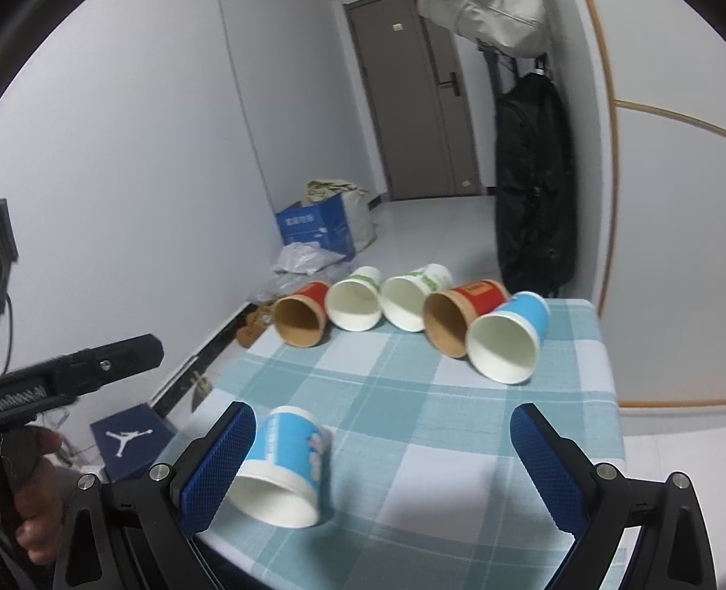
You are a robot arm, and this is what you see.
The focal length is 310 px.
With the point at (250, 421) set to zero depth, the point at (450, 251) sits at 1.485 metres.
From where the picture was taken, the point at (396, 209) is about 2.497 metres away.
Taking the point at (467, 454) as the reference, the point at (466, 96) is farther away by 1.794 metres.
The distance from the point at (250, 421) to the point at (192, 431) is 0.275 metres.
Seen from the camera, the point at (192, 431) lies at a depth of 0.296 metres.
